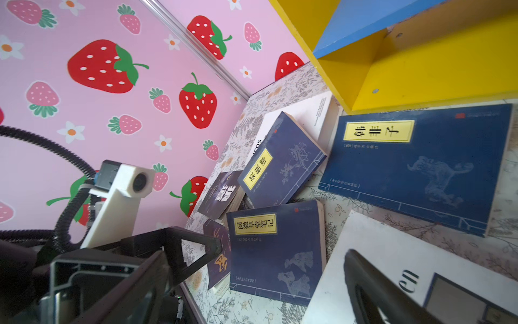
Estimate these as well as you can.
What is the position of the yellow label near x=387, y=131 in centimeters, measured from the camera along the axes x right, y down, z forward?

(19.4, -3.7, 26.8)

